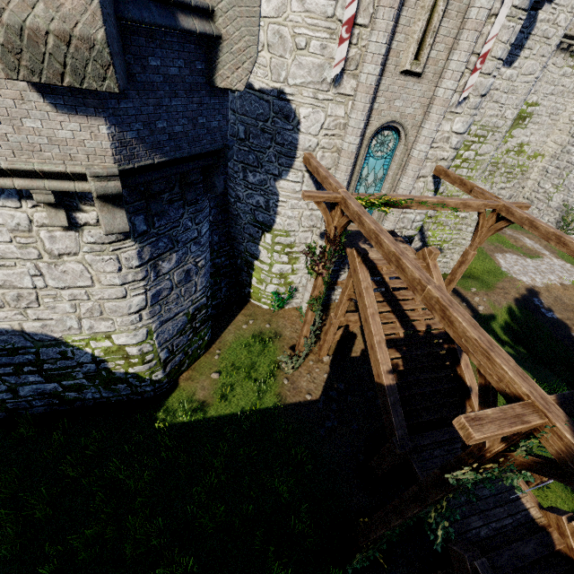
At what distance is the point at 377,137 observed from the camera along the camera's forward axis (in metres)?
10.7

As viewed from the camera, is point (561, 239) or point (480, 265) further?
point (480, 265)

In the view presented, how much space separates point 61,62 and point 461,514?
1175cm

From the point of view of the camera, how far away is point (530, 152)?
26875 mm

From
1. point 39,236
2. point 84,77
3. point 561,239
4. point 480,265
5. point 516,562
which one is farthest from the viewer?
point 480,265

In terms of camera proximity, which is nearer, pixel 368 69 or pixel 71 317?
pixel 71 317

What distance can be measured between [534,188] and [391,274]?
2901 cm

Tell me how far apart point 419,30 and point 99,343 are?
520 inches

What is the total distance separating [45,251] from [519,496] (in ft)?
43.3

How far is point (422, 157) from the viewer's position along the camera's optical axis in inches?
427

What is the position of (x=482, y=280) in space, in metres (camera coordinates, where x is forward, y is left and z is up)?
(19.38, -13.23, 0.45)

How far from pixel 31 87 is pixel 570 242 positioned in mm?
11928

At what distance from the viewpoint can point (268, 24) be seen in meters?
8.57

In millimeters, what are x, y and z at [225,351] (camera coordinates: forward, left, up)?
(12703, 2719, -2838)

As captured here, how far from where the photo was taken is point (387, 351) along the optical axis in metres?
8.95

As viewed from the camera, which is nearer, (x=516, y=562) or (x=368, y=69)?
(x=516, y=562)

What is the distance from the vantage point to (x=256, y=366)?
12352 mm

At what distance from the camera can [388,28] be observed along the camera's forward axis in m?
8.00

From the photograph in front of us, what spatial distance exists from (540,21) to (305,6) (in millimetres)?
11992

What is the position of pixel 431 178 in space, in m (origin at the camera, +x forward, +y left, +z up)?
(12.24, -6.18, 4.65)

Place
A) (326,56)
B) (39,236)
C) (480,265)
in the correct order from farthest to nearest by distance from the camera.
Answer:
(480,265) → (326,56) → (39,236)

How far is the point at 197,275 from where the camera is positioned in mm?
9547

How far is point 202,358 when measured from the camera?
12.2 m
